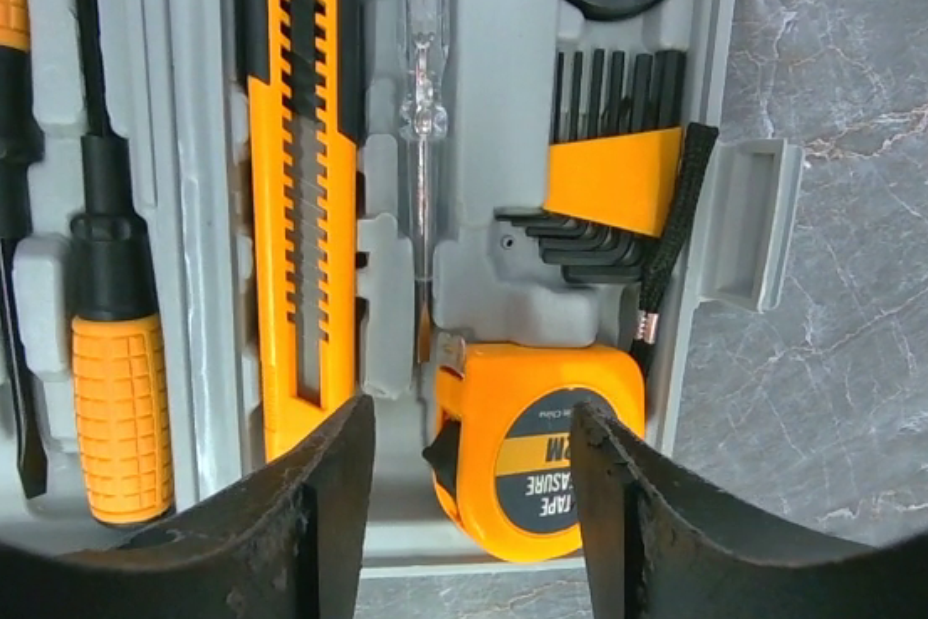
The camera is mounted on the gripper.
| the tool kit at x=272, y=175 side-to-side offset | 4 centimeters left |
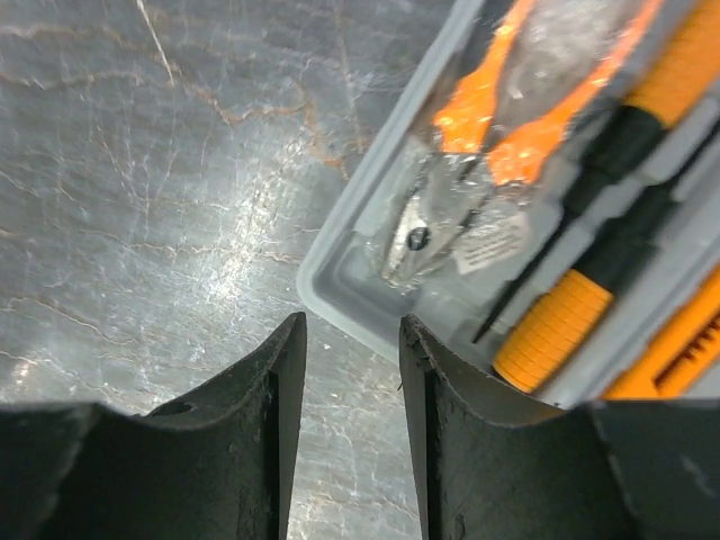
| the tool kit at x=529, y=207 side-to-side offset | 7 centimeters right |
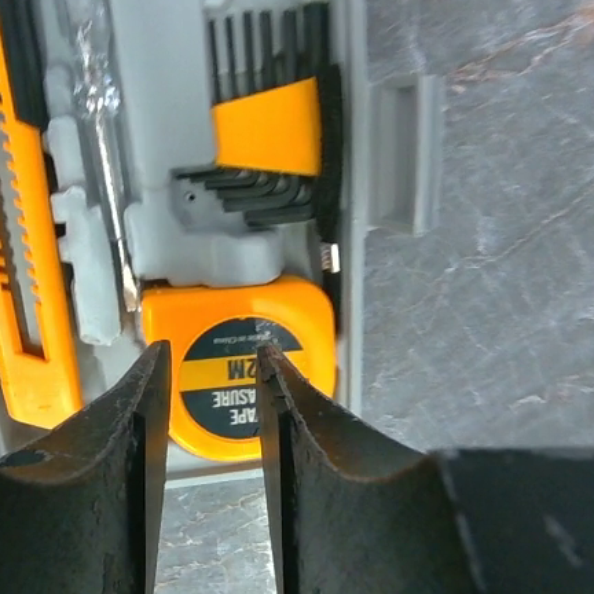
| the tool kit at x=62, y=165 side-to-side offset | 4 centimeters left |
